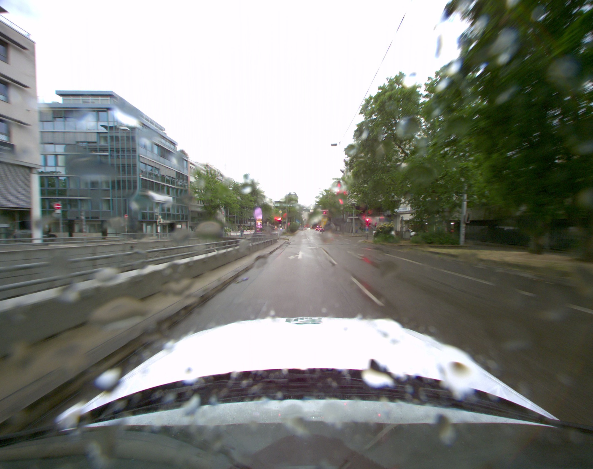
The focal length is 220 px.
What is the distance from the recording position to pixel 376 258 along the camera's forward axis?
12.4m

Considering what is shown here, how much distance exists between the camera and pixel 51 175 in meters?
31.5

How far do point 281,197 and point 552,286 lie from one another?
61378 millimetres

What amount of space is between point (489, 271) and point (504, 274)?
0.75 meters

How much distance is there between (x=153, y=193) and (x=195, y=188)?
1143 centimetres

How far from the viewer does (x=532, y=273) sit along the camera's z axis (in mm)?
7289

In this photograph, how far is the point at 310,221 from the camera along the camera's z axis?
59.8 metres

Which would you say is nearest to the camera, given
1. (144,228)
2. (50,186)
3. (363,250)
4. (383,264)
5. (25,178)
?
(383,264)

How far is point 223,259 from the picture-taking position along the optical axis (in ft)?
30.1

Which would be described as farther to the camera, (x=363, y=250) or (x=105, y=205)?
(x=105, y=205)

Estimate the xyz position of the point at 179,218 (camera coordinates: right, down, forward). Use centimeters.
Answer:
(-2335, -273, 4289)

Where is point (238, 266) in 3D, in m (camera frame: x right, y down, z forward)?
(-2.46, 1.30, 8.75)

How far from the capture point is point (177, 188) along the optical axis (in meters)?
41.8

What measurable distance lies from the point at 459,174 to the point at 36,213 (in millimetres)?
35182

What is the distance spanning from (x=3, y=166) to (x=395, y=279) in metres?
28.9

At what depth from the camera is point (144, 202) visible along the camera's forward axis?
120 ft

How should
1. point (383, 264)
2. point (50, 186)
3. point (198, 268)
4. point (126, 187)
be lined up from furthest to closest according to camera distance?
1. point (50, 186)
2. point (126, 187)
3. point (383, 264)
4. point (198, 268)

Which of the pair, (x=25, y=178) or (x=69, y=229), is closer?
(x=25, y=178)

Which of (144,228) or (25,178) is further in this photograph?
(144,228)

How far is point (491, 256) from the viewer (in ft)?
33.9

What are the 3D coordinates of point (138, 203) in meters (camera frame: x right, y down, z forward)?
(-23.18, -4.20, 31.83)

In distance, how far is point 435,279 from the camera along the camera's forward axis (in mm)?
7142

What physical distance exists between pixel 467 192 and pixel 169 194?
42795 millimetres
